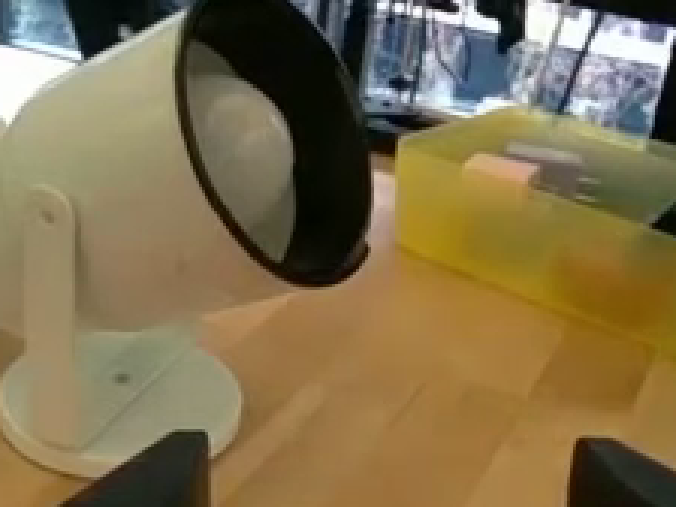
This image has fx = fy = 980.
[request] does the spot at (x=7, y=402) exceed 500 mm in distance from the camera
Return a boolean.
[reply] False
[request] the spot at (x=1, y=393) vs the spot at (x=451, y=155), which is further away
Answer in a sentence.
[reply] Seen from the camera, of the spot at (x=1, y=393) and the spot at (x=451, y=155) the further one is the spot at (x=451, y=155).
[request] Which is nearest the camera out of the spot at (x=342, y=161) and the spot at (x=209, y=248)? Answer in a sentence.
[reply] Depth-wise, of the spot at (x=342, y=161) and the spot at (x=209, y=248), the nearer is the spot at (x=209, y=248).
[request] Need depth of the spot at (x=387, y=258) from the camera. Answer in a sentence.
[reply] In this image, the depth of the spot at (x=387, y=258) is roughly 625 mm.
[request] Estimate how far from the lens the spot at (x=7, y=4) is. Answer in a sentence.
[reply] The spot at (x=7, y=4) appears at a camera distance of 3607 mm.
